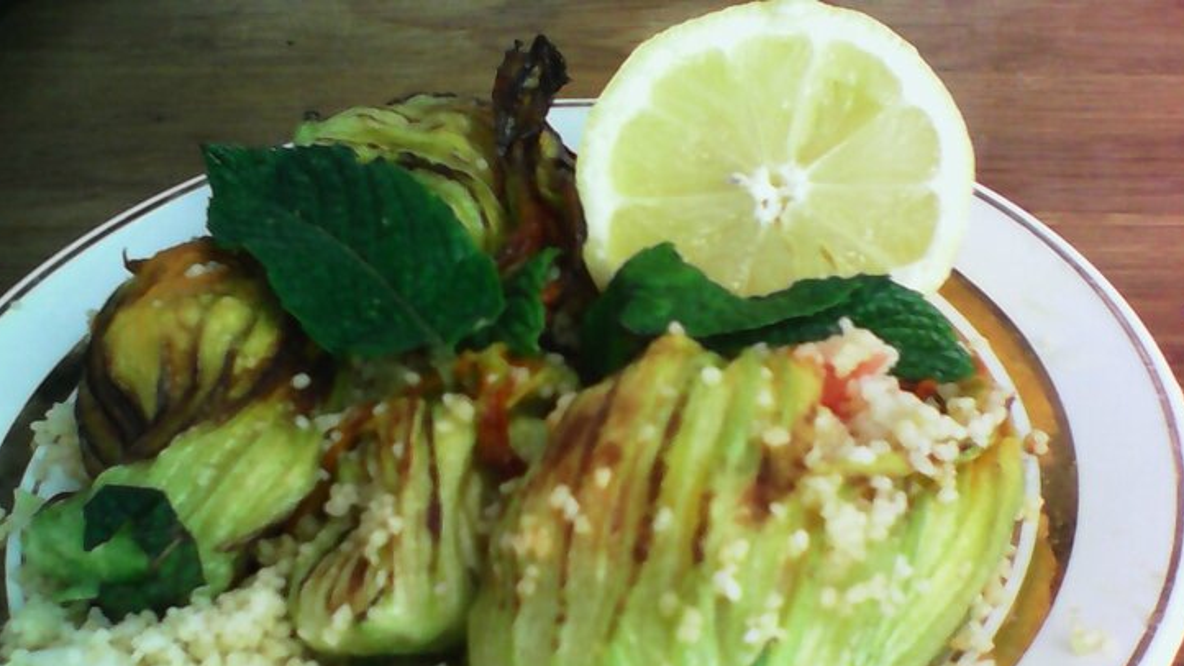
Measured in 3D, the distance from the mint sprig seen at column 763, row 315 to the green vegetable seen at column 720, row 583 is 50 mm.
From where the picture was taken, the mint sprig seen at column 763, row 315 is about 264 mm away.
The green vegetable seen at column 720, row 583 lies at roughly 233 mm from the camera.
